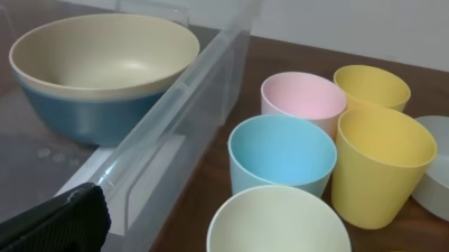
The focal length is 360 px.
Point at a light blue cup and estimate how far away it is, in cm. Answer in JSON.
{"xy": [282, 148], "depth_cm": 29.6}
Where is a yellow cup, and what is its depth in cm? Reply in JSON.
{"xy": [384, 141], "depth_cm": 32.2}
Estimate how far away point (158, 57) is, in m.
0.416
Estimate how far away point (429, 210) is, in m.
0.325
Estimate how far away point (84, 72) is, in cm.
39.4
